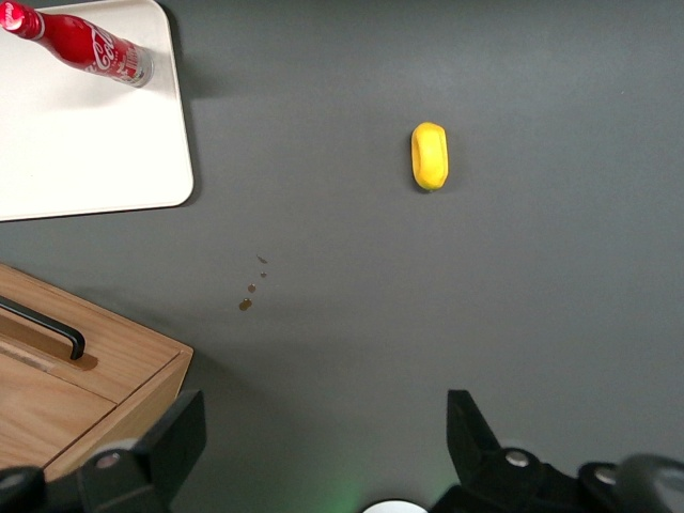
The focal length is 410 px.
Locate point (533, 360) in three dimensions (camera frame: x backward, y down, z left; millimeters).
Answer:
(-592, 150, -270)

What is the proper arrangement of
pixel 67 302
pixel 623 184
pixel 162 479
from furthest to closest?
pixel 67 302 → pixel 623 184 → pixel 162 479

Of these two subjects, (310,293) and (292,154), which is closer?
(292,154)

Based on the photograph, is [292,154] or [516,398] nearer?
[292,154]

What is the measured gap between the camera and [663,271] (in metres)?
0.555

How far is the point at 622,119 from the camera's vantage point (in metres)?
0.518

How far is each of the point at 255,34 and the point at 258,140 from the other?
132 mm

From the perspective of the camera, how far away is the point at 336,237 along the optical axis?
1.881ft

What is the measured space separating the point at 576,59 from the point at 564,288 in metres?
0.296

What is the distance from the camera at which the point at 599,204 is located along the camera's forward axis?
54.1cm

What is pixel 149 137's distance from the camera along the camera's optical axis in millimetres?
560

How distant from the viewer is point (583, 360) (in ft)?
1.927

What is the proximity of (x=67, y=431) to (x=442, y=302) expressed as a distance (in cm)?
46.0

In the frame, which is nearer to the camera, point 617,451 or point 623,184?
point 623,184

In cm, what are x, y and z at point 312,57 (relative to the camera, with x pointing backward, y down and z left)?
(-52.6, -25.7, 4.4)

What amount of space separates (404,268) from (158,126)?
38.8 centimetres

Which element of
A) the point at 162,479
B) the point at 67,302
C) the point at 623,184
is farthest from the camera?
the point at 67,302

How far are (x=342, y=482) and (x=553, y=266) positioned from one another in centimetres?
46.2

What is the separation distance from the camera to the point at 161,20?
52.7 centimetres

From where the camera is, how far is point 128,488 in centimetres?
8.2

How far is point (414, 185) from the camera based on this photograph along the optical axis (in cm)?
55.1

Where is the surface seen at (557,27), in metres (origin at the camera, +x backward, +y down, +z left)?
(-0.501, -0.283, -0.258)

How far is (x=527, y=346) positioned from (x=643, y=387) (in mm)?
181
